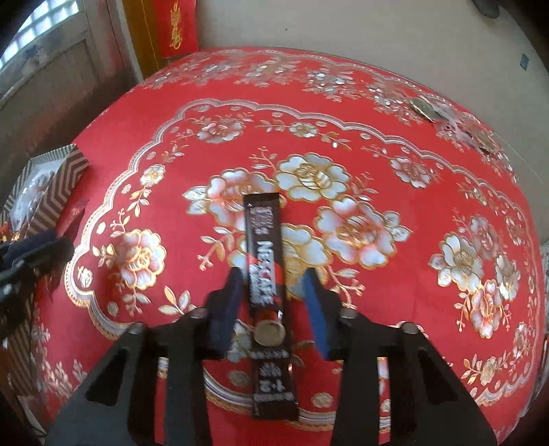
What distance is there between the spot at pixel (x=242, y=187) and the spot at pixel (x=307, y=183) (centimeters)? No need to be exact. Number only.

5

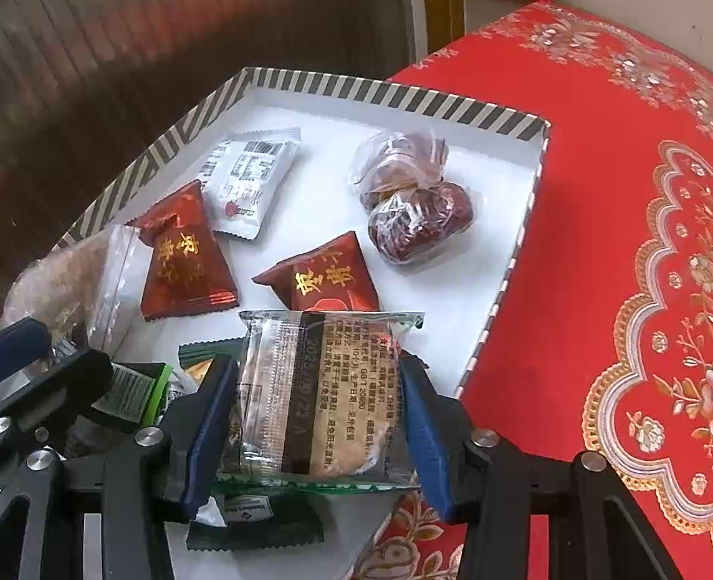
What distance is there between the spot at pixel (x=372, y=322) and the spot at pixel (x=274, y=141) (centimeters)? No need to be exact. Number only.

16

